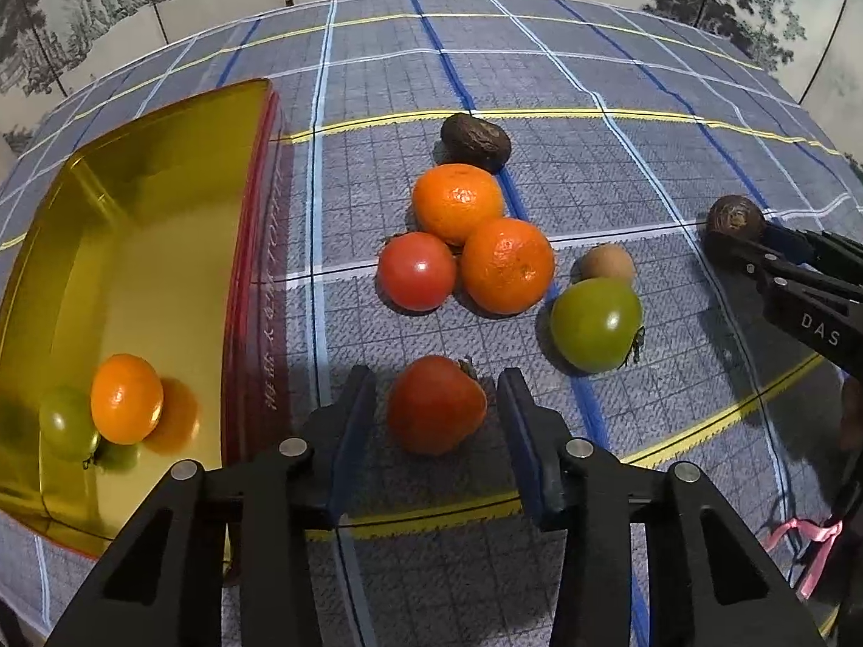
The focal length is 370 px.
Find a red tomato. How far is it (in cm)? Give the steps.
Location: (417, 266)
Edges: (377, 271), (456, 271)
Span in the image = 456 - 377 = 79 px
Actual span: about 3.0 cm
Distance = focal length * actual span / span in the image = 370 * 3.0 / 79 = 14.1 cm
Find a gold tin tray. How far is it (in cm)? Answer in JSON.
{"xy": [123, 263], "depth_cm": 17.0}
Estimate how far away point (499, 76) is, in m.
0.26
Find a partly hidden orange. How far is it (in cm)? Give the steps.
Location: (454, 197)
Edges: (420, 225), (489, 174)
Span in the image = sqrt((489 - 420)^2 + (225 - 174)^2) = 86 px
Actual span: about 3.7 cm
Distance = focal length * actual span / span in the image = 370 * 3.7 / 86 = 15.9 cm
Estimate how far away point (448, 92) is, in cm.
24.5
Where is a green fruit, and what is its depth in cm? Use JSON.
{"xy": [596, 318], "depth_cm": 12.2}
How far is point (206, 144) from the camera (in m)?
0.20
